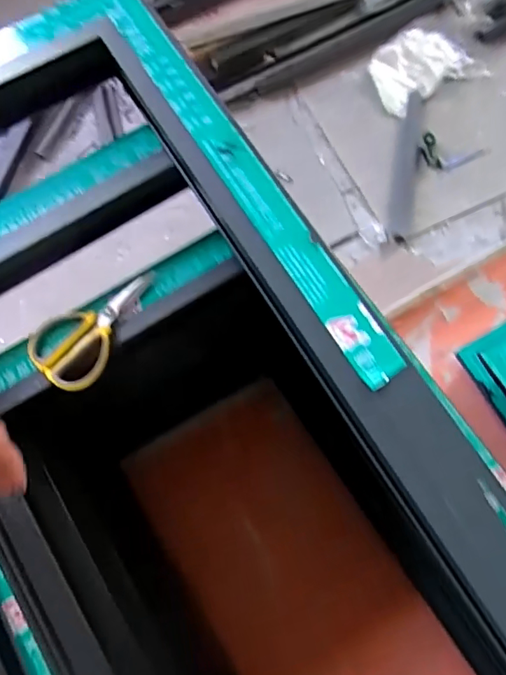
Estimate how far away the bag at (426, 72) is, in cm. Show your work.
Edge pixels: (384, 109), (483, 63)
Actual span ≈ 26.2 cm
Span in the image = √((483 - 384)² + (109 - 63)²) = 109 px
Focal length ≈ 510 px
Distance from the camera = focal length × actual span / span in the image = 510 × 26.2 / 109 = 122.6 cm
